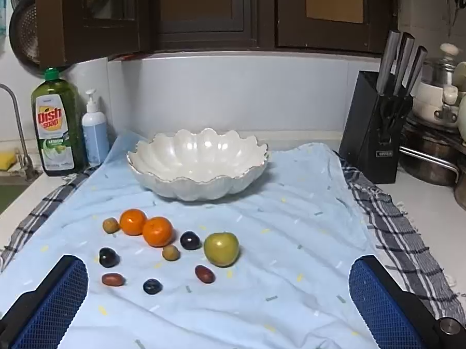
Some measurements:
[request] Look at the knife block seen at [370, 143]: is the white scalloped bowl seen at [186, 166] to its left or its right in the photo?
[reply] left
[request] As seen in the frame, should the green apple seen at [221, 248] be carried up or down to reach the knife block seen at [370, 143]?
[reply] up
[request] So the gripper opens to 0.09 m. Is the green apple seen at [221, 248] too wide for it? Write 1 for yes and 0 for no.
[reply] 0
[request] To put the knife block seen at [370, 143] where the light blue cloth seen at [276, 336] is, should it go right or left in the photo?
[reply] left
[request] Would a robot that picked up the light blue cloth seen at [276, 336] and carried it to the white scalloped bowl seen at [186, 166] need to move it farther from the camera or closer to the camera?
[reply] farther
